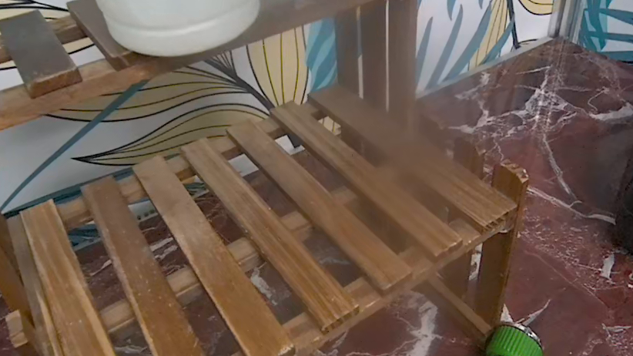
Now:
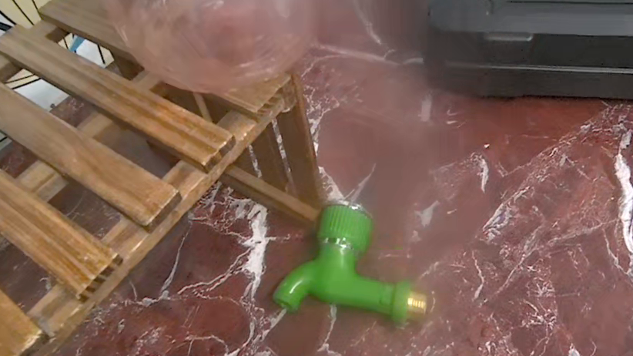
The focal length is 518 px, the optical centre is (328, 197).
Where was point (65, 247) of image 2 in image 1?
[317, 286]
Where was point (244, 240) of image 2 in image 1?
[412, 329]
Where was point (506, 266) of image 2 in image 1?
out of view
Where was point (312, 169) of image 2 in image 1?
[501, 287]
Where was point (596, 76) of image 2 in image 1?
out of view
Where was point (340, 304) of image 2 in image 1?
out of view
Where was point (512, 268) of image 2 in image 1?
out of view
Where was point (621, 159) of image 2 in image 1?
out of view
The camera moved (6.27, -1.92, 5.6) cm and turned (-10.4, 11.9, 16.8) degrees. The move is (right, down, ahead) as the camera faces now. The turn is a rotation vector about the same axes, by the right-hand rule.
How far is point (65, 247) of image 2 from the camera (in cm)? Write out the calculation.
Match in image 1: (317, 286)
Lens distortion: small
Without the rotation = (317, 286) rotated by (10.4, -11.9, -16.8) degrees = (223, 208)
Shift in x = 223 - 65 = 158 px
Pixels from centre = 223 - 328 = -105 px
Depth = (focal length * move right - pixels from centre * move ahead) / shift = (518 * 6.27 - (-105) * 5.6) / 158 = (3247.86 - (-588)) / 158 = 3835.86 / 158 = 24.3 cm
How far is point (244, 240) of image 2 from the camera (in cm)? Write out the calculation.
Match in image 1: (412, 329)
Lens distortion: small, but non-square pixels can throw off triangulation
Estimated depth ≈ 42.2 cm
